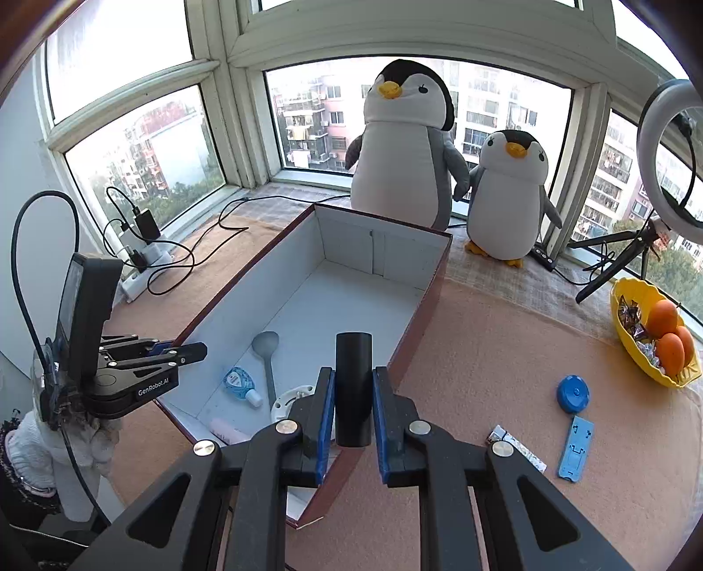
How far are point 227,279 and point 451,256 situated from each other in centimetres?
37.0

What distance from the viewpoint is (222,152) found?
0.556 metres

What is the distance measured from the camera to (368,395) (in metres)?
0.114

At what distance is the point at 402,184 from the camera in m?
0.380

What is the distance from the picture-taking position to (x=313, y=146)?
0.574 meters

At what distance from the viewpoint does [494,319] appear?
0.329 meters

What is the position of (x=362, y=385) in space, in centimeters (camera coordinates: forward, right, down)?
(11.4, 0.4, 3.5)

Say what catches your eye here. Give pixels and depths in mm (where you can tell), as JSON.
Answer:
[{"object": "blue disc", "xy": [574, 393], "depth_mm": 233}, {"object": "ring light", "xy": [672, 145]}, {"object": "upright black cylinder", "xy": [353, 377], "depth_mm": 114}, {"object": "wrapped bar", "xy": [516, 447]}, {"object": "yellow fruit bowl", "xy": [636, 356]}, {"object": "blue phone stand", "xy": [576, 447]}]

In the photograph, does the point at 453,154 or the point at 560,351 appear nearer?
the point at 560,351

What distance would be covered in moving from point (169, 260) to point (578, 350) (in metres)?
0.733

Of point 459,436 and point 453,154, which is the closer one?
point 459,436

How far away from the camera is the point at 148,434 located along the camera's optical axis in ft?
0.807

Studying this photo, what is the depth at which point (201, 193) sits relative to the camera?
0.578 meters

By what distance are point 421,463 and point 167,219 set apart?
69.7 cm

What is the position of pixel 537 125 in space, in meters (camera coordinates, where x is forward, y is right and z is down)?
(0.300, 0.311, -0.302)

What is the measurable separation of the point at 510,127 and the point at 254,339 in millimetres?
526

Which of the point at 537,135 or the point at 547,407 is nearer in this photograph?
the point at 547,407

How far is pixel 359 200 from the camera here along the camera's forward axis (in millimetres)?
436
